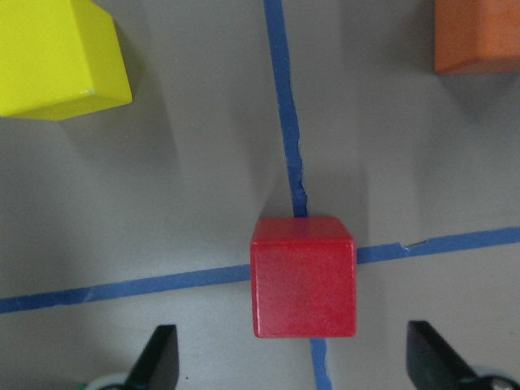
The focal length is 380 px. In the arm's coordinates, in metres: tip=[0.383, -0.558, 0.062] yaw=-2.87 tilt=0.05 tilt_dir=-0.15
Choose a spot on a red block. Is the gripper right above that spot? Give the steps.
Red block: pixel (303, 276)
Going straight down, the gripper lands at: (288, 314)
Gap right in the image ≈ 0.007 m
Gap up in the image ≈ 0.018 m
Image right, in the arm's axes = (cos(yaw), sin(yaw)) = (cos(-2.87), sin(-2.87)) = (-0.963, -0.268)
Image up, in the arm's axes = (-sin(yaw), cos(yaw)) = (0.268, -0.963)
Move = gap right × image right + gap up × image up = 0.007 × (-0.963, -0.268) + 0.018 × (0.268, -0.963) = (-0.002, -0.019) m
Target = tip + move = (0.383, -0.558) + (-0.002, -0.019) = (0.381, -0.577) m
Distance to move = √((-0.002)² + (-0.019)²) = 0.019 m
Lined up (within 0.02 m)? 0.019 < 0.02, so yes
